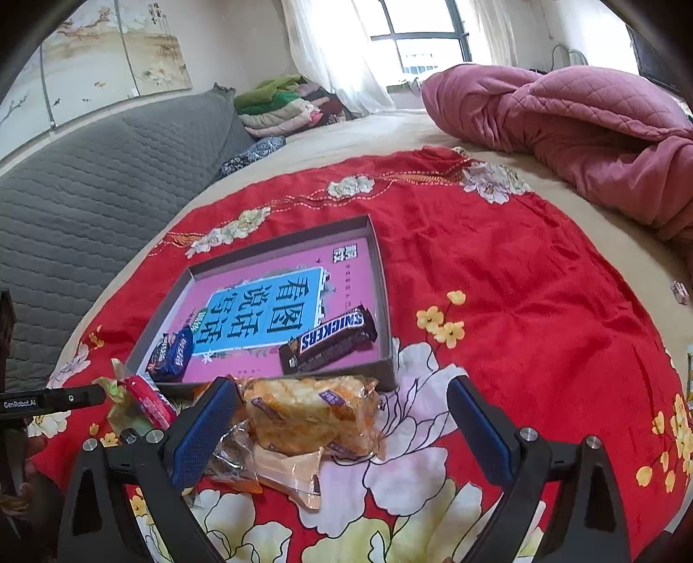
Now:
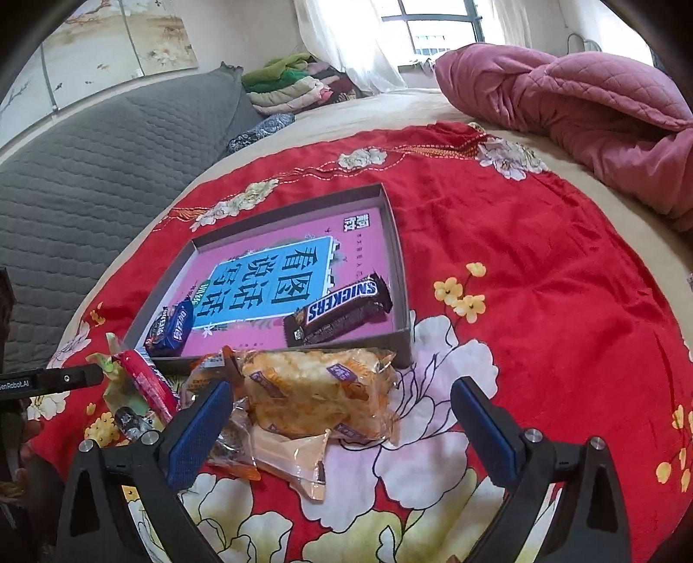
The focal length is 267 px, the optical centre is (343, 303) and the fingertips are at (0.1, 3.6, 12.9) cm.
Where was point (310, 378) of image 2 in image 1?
[304, 403]
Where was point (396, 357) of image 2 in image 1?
[380, 383]
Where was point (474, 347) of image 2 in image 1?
[452, 371]
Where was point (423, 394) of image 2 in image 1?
[406, 414]
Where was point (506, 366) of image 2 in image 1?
[482, 388]
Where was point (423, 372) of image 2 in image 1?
[405, 395]
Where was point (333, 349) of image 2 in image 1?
[324, 376]
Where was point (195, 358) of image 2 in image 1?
[198, 384]
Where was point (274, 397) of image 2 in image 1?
[273, 420]
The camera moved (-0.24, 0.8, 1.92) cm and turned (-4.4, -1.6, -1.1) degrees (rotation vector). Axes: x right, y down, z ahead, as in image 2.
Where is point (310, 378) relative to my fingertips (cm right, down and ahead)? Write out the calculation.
In image 1: (304, 403)
Lens distortion: small
With the camera's turn undone = (304, 403) rotated by (4.4, 1.6, 1.1) degrees = (311, 379)
Disparity in x = 311 − 310 = 1 px, too small to triangulate
Depth ≈ 12.7 cm
Right of the camera = (x − centre x) × depth ÷ focal length = (310 − 343) × 12.7 ÷ 267 = -1.6 cm
Down from the camera = (y − centre y) × depth ÷ focal length = (378 − 303) × 12.7 ÷ 267 = 3.6 cm
From the fingertips = (right, down, depth) − fingertips = (-1.6, 3.6, 12.7) − (0.1, 3.6, 12.9) = (-1.7, 0.0, -0.2) cm
Between the fingers? yes
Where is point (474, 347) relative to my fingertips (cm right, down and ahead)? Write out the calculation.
In image 1: (452, 371)
Lens distortion: too large to triangulate
Depth ≈ 15.1 cm
Right of the camera ≈ 8.2 cm
Down from the camera ≈ 2.7 cm
From the fingertips = (right, down, depth) − fingertips = (8.2, 2.7, 15.1) − (0.1, 3.6, 12.9) = (8.1, -0.9, 2.2) cm
Between the fingers? no
